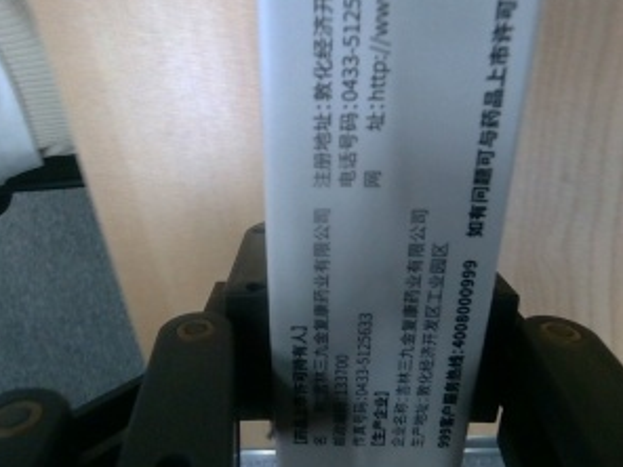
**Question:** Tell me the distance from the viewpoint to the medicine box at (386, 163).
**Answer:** 2.4 inches

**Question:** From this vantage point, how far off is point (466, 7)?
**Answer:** 2.1 inches

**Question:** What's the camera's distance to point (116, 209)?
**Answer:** 7.4 inches

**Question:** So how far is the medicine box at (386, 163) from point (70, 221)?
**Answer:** 36.1 inches

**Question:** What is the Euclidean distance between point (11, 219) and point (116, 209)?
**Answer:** 32.5 inches

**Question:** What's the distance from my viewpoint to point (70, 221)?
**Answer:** 33.5 inches

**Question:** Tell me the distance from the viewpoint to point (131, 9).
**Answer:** 6.2 inches

